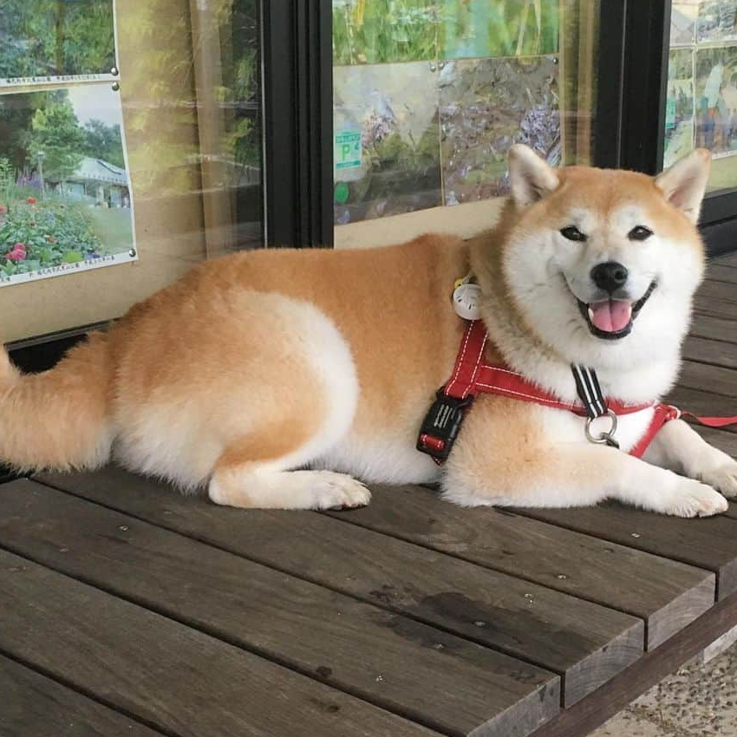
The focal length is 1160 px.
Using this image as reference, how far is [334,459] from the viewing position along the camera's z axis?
2.45 metres

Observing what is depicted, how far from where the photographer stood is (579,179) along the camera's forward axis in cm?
228

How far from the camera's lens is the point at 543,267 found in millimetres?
2241

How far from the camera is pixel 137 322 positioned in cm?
244

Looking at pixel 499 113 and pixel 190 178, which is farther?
pixel 499 113

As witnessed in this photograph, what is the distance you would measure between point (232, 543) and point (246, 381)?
1.04 feet

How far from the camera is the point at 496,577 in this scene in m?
2.03

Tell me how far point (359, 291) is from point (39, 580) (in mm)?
854

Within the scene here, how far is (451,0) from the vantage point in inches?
151

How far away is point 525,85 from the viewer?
4.19 m

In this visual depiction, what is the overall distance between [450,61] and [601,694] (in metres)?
2.56

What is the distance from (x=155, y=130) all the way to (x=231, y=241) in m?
0.37

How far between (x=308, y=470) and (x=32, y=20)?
1.21m

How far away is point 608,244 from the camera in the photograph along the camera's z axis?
7.08ft

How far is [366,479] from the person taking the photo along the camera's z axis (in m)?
2.47

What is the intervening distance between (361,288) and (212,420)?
0.42 m

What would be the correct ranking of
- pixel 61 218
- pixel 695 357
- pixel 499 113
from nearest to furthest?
pixel 61 218
pixel 695 357
pixel 499 113

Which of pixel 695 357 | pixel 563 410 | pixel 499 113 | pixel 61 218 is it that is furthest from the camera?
pixel 499 113

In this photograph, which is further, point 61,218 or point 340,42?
point 340,42

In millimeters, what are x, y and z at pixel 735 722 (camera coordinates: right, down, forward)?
(907, 875, 2838)

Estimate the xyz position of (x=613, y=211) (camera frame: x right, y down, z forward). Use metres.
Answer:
(0.47, -0.30, 2.19)

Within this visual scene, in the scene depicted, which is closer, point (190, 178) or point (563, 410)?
point (563, 410)

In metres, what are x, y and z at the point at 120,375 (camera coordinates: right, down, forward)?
(-0.51, 0.01, 2.37)
